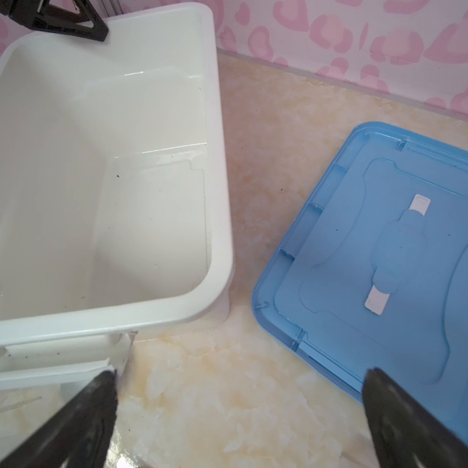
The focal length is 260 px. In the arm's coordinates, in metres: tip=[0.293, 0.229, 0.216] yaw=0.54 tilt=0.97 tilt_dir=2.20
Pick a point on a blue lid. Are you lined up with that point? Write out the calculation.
Blue lid: pixel (405, 250)
Where the gripper would land, going straight down: (261, 385)
Error right in the image ≈ 0.179 m
Error up in the image ≈ 0.132 m
Image right, in the arm's axes = (cos(yaw), sin(yaw)) = (cos(0.54), sin(0.54)) = (0.858, 0.514)
Image up, in the arm's axes = (-sin(yaw), cos(yaw)) = (-0.514, 0.858)
Move = error right × image right + error up × image up = 0.179 × (0.858, 0.514) + 0.132 × (-0.514, 0.858) = (0.086, 0.205) m
Target = tip + move = (0.293, 0.229) + (0.086, 0.205) = (0.379, 0.434) m
Distance to move = √(0.086² + 0.205²) = 0.222 m
Lined up (within 0.02 m)? 0.222 ≥ 0.02, so no
